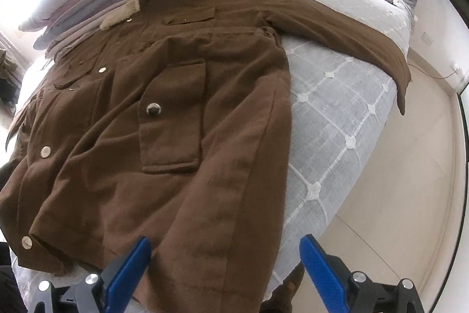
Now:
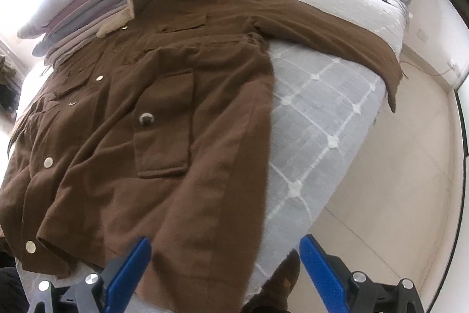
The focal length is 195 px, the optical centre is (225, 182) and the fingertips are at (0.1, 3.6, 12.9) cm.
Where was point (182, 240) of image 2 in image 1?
[193, 245]
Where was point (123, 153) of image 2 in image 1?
[127, 145]
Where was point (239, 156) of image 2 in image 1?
[259, 154]
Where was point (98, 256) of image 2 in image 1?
[96, 256]
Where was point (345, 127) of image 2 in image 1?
[362, 128]
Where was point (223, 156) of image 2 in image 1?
[241, 153]
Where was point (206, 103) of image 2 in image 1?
[219, 95]
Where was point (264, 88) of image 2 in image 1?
[282, 82]
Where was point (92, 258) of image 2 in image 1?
[90, 258]
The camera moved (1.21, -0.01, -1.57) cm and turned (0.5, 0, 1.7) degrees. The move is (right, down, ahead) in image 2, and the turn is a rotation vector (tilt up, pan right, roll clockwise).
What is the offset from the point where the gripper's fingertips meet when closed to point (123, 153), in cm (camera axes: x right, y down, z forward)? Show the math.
Same point in image 1: (127, 145)
Lens distortion: too large to triangulate
Estimated depth ~ 19.1 cm
Right of the camera ~ -11.3 cm
Down from the camera ~ -3.2 cm
From the fingertips = (right, down, depth) - fingertips = (-11.3, -3.2, 19.1) - (0.1, 3.6, 12.9) = (-11.4, -6.8, 6.2) cm
Between the fingers? no
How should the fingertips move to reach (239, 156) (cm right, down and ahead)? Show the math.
Same point in image 1: (259, 154)
Lens distortion: small
Without the rotation = (259, 154) rotated by (-0.5, 0, -1.7) degrees = (258, 155)
Parallax in x = 258 - 239 = 19 px
Pixels from centre = 258 - 225 = 33 px
Depth = (focal length * move right - pixels from centre * move ahead) / parallax = (195 * 1.21 - 33 * (-1.57)) / 19 = (235.95 - (-51.81)) / 19 = 287.76 / 19 = 15.1 cm
Right of the camera = (x - centre x) * depth / focal length = (239 - 225) * 15.1 / 195 = 1.1 cm
Down from the camera = (y - centre y) * depth / focal length = (156 - 182) * 15.1 / 195 = -2.0 cm
From the fingertips = (right, down, depth) - fingertips = (1.1, -2.0, 15.1) - (0.1, 3.6, 12.9) = (1.0, -5.6, 2.2) cm
Between the fingers? no
